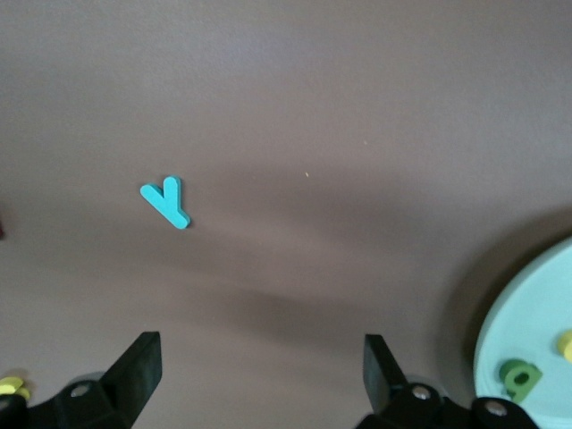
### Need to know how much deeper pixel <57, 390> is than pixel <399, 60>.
Pixel <57, 390> is farther by 6.3 centimeters.

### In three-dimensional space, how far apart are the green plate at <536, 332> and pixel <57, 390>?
Looks like 35.5 centimeters.

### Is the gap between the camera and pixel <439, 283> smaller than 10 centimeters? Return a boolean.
False

